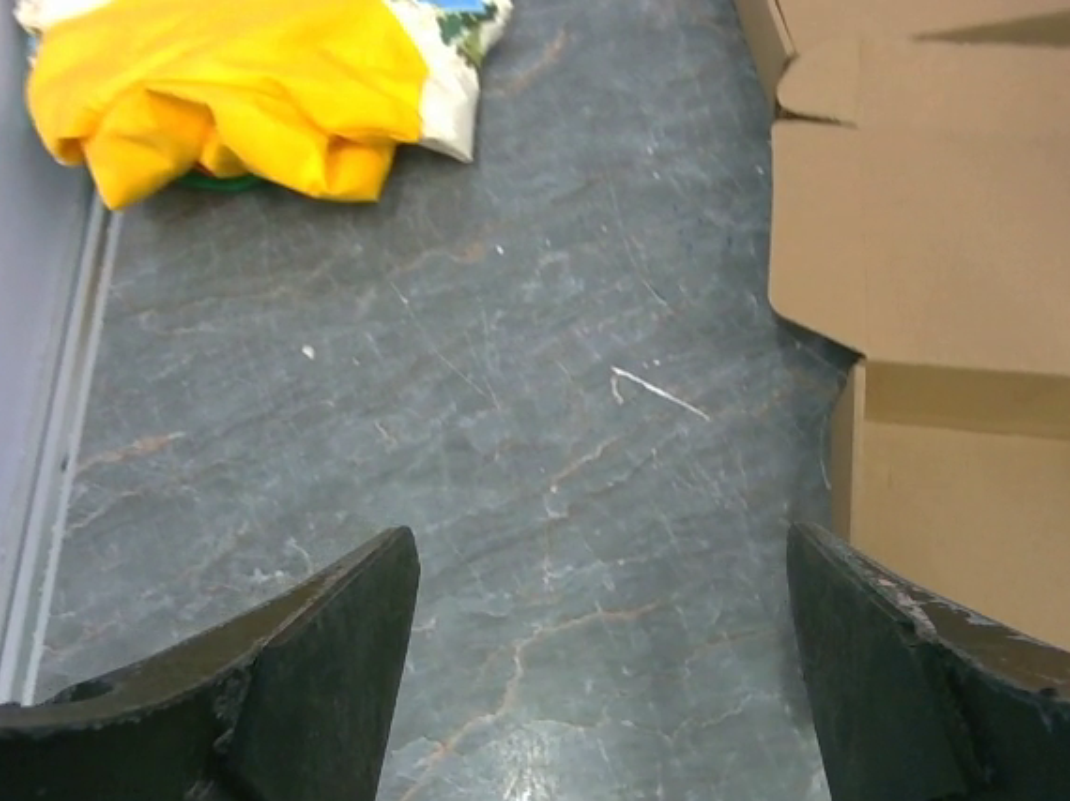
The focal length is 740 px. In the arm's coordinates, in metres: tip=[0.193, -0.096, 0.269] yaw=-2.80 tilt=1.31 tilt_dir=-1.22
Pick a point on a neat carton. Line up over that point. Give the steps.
Neat carton: at (980, 224)
Where the gripper would land: (618, 690)
Offset right in the image: about 0.215 m
Offset up in the image: about 0.247 m
Image right, in the arm's axes = (cos(yaw), sin(yaw)) = (cos(-2.80), sin(-2.80)) = (-0.942, -0.335)
Image up, in the arm's axes = (-sin(yaw), cos(yaw)) = (0.335, -0.942)
Move = offset right * image right + offset up * image up = 0.215 * (-0.942, -0.335) + 0.247 * (0.335, -0.942) = (-0.120, -0.305) m
New position = tip + move = (0.193, -0.096) + (-0.120, -0.305) = (0.073, -0.401) m
Distance to move = sqrt((-0.120)^2 + (-0.305)^2) = 0.328 m
Lined up already (within 0.02 m)? 0.328 >= 0.02, so no
